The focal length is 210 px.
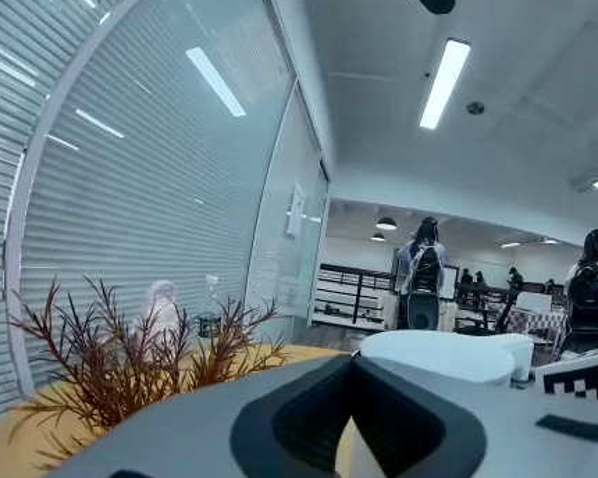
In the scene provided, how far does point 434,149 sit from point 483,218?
1.500m

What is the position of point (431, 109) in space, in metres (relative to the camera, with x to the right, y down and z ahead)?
(1.301, -1.414, 1.727)

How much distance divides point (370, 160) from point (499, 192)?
245.0 centimetres

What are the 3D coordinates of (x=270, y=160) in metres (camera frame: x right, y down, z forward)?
(-0.194, -0.506, 1.353)

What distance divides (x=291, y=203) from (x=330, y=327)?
2312mm

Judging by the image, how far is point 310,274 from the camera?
9.860 feet

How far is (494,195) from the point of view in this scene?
264.7 cm

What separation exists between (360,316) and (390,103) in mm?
3530

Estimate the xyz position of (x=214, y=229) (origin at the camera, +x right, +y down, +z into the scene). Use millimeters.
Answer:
(-386, -44, 971)

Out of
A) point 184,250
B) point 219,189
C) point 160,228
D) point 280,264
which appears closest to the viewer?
point 160,228

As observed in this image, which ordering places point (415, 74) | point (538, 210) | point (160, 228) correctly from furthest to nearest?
point (538, 210), point (415, 74), point (160, 228)

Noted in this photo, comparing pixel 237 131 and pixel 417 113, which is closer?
pixel 237 131

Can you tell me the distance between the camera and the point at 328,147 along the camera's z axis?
274.3 centimetres

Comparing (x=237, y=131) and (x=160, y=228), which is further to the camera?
(x=237, y=131)

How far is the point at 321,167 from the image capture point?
9.024ft

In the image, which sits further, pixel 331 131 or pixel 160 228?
pixel 331 131

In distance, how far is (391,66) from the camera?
2075mm

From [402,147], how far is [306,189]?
2.219 meters

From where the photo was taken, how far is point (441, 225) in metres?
4.013

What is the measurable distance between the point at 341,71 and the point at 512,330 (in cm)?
409.2

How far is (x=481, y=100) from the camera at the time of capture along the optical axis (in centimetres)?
196.1

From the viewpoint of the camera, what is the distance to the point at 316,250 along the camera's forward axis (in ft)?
10.208

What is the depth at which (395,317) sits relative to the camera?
6.876ft
